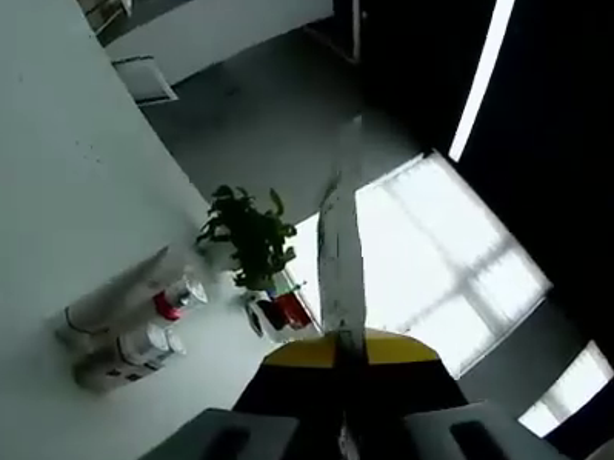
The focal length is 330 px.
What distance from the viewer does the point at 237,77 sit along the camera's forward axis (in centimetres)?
342.9

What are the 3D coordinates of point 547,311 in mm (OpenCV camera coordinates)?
(2010, 794, 2184)

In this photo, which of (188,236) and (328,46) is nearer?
(188,236)

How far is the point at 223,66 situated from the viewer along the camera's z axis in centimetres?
350.4

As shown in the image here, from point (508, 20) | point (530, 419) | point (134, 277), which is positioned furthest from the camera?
point (530, 419)

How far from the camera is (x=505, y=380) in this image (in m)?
2.06

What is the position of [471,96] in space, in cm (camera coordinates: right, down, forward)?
(113.7, -90.9, 190.9)

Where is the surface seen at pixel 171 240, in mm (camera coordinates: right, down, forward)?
(-375, 39, 850)

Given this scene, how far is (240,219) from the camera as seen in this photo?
1080 mm

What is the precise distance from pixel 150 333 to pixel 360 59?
3648 mm

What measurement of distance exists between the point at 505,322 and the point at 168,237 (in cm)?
259.5

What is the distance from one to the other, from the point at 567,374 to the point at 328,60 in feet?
13.68

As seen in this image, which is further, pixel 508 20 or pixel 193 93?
pixel 193 93

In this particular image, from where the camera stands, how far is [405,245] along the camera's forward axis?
2.67 meters

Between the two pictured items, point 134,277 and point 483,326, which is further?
point 483,326

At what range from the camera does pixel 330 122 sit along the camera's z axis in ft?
10.30

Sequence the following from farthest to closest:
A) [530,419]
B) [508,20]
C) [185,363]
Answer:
[530,419], [508,20], [185,363]

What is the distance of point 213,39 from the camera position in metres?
2.56

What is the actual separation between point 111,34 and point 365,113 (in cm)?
263.9

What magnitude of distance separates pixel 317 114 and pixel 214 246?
96.96 inches

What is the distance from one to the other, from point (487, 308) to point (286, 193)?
2.01 m

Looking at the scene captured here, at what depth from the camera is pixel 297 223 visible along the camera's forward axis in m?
2.79

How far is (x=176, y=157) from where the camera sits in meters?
3.11
